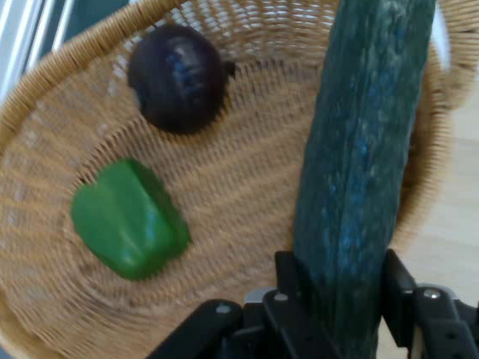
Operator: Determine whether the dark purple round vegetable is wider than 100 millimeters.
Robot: no
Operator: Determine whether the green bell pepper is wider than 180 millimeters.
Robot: no
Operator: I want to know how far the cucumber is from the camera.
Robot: 157 millimeters
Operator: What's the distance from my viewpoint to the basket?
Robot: 437 millimeters
